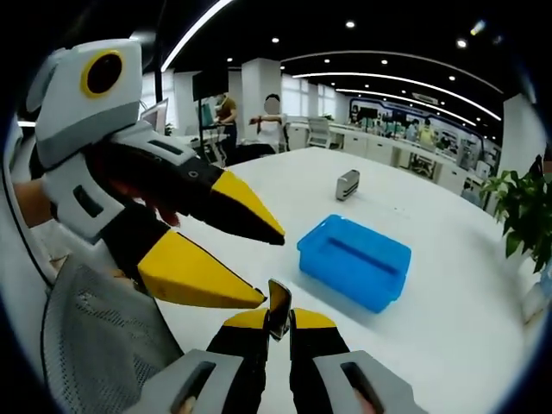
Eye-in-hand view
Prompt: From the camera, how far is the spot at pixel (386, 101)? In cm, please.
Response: 408.9 centimeters

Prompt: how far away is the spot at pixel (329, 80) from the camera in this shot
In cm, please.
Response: 431.1 centimeters

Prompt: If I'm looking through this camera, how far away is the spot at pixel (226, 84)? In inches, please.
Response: 54.5 inches

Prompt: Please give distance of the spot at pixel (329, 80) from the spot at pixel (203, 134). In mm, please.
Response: 4743 millimeters

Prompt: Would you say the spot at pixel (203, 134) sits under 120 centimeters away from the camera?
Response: No

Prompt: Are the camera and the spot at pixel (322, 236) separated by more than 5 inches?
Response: Yes

